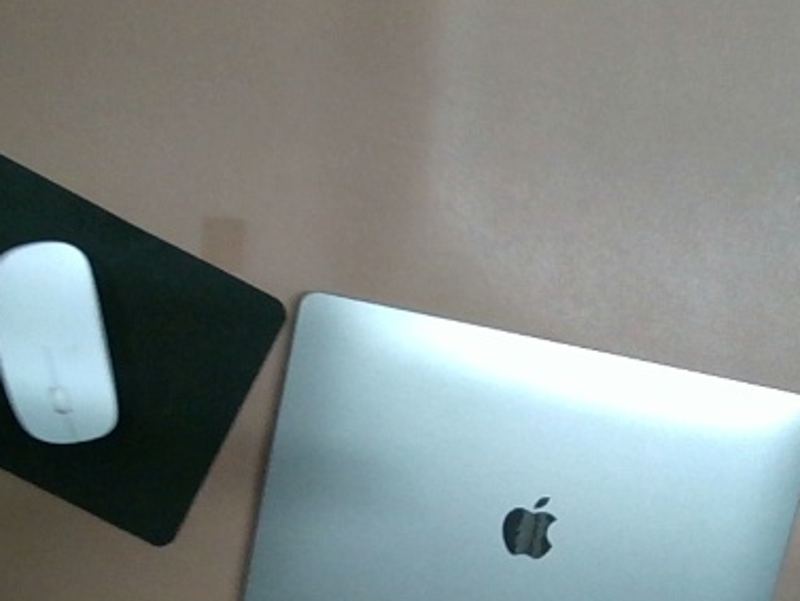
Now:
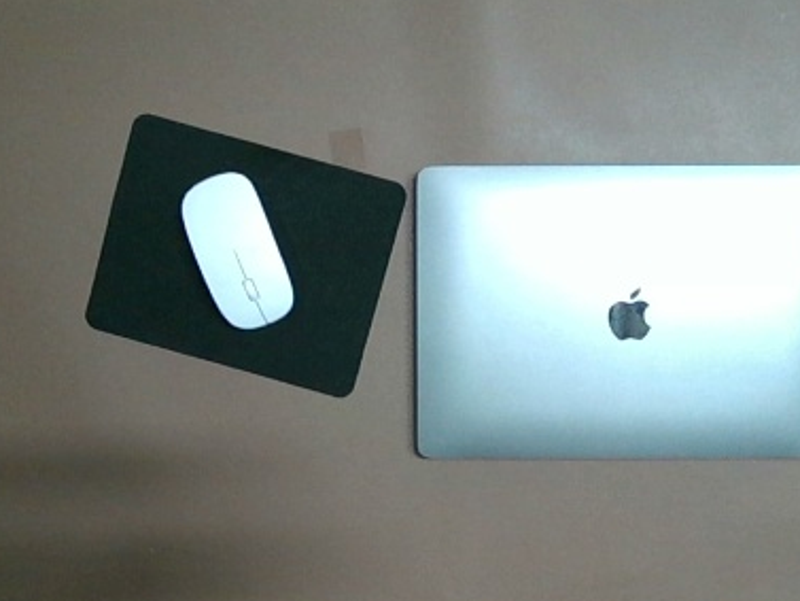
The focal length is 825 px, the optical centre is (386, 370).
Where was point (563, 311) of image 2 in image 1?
[450, 504]
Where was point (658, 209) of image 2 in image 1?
[593, 405]
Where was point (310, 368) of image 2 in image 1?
[123, 504]
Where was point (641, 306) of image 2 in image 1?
[546, 519]
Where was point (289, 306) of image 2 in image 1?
[108, 428]
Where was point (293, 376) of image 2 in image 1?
[100, 510]
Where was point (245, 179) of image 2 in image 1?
[81, 256]
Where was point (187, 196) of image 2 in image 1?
[2, 262]
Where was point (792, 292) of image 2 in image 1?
[731, 537]
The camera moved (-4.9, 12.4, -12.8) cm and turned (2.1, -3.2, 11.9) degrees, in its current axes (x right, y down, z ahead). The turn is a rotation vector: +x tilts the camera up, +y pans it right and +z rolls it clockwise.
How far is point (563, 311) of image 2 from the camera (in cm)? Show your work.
In image 1: (450, 504)
Lens distortion: small
With the camera's turn undone = (450, 504) rotated by (-2.1, 3.2, -11.9) degrees = (527, 515)
Shift in y = 515 - 311 = 204 px
Pixels from centre = 515 - 370 = 145 px
Depth = (focal length · move down - pixels from centre · move ahead) / shift = (825 · 12.4 - 145 · (-12.8)) / 204 = (10230 - (-1856)) / 204 = 12086 / 204 = 59.2 cm
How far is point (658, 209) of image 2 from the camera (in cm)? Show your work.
In image 1: (593, 405)
Lens distortion: small
With the camera's turn undone = (593, 405) rotated by (-2.1, 3.2, -11.9) degrees = (649, 387)
Shift in y = 387 - 209 = 178 px
Pixels from centre = 387 - 370 = 17 px
Depth = (focal length · move down - pixels from centre · move ahead) / shift = (825 · 12.4 - 17 · (-12.8)) / 178 = (10230 - (-217.6)) / 178 = 10447.6 / 178 = 58.7 cm
